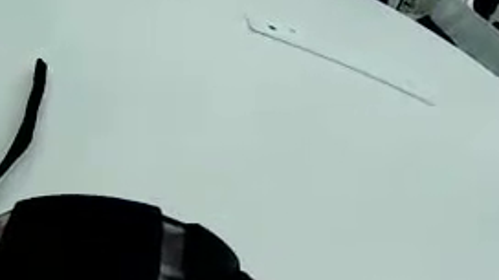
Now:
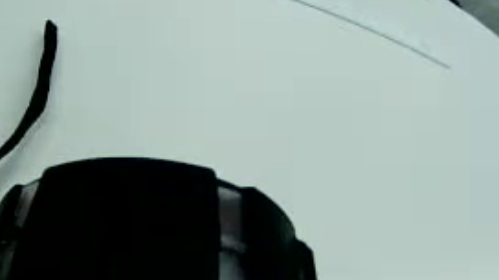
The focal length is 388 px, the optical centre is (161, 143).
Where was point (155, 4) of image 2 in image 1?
[142, 44]
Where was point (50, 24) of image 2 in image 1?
[40, 62]
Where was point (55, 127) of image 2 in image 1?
[40, 159]
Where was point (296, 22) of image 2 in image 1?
[280, 63]
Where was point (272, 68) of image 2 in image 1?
[252, 109]
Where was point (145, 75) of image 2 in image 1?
[128, 114]
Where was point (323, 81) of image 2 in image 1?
[303, 121]
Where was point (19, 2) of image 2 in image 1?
[13, 38]
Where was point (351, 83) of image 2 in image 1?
[331, 123]
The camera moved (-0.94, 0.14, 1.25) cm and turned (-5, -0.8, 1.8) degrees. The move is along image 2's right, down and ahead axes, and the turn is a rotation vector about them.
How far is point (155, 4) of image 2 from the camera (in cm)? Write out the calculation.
In image 1: (142, 44)
Lens distortion: too large to triangulate
Depth: about 29.5 cm
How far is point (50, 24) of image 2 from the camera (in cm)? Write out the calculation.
In image 1: (40, 62)
Lens distortion: too large to triangulate
Depth: about 22.3 cm
